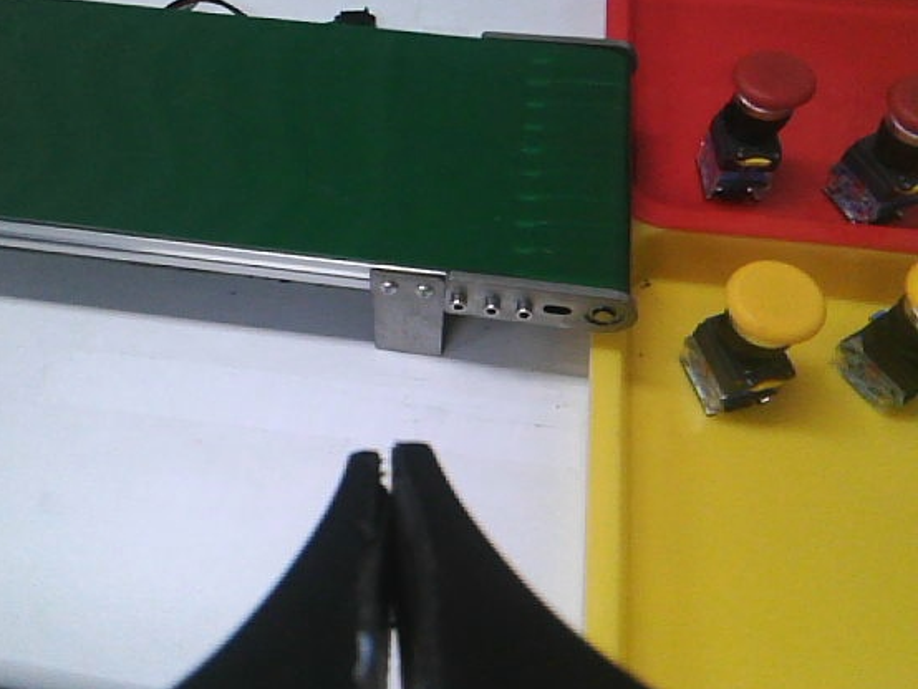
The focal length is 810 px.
Find how much the red button at [776, 80] is above or below the end effector axis, per the wrist camera. No need to be exact. Reply in plain English.
Answer:
27 millimeters up in the tool frame.
For alignment with the yellow button at [776, 307], what lateral step should the arm take? No need to be exact. Reply in plain English.
Answer:
149 millimeters to the right.
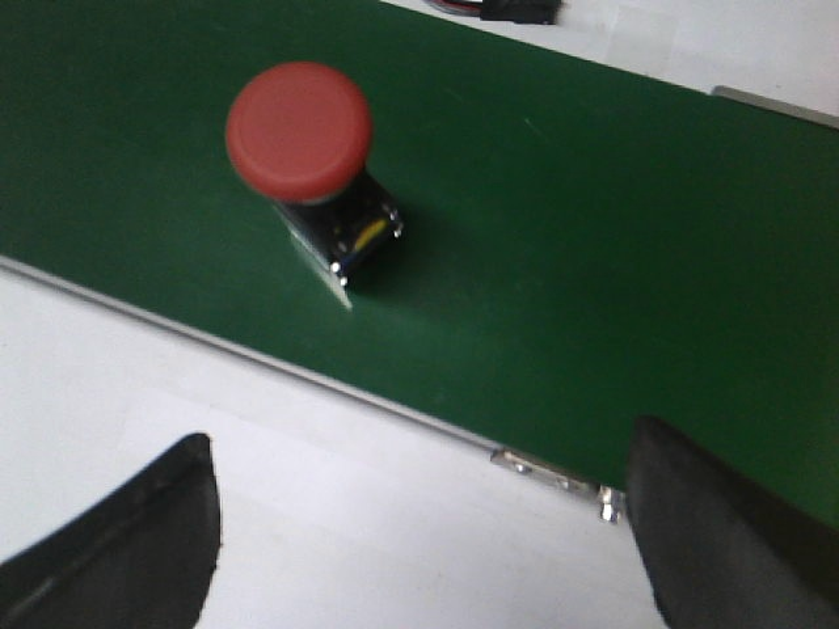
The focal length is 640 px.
Find how much the red button at [298, 121] is above or below the end effector axis, per the wrist camera. No need to be exact. Reply in plain English.
Answer:
56 millimeters up in the tool frame.
For alignment with the red button at [298, 121], what lateral step should the arm take? No need to be exact. Reply in plain English.
Answer:
32 millimeters to the left.
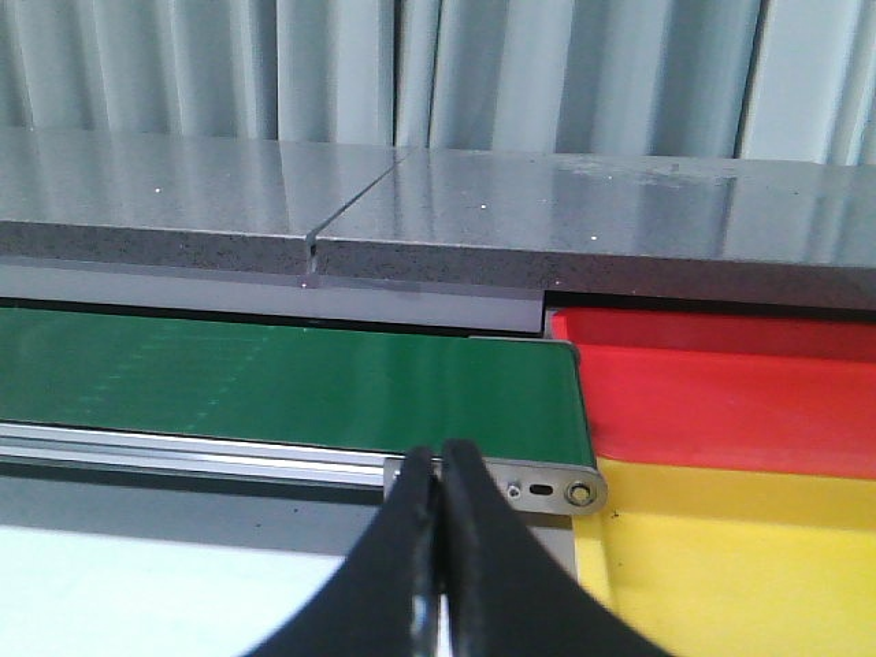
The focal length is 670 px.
Find how much the yellow tray at [722, 561] is above or below the end effector axis, per the wrist camera. No need to be exact. Reply in plain English.
Answer:
189 millimeters down in the tool frame.
For alignment with the yellow tray at [722, 561], what lateral step should the arm take? No need to be exact. Reply in plain English.
Answer:
154 millimeters to the right.
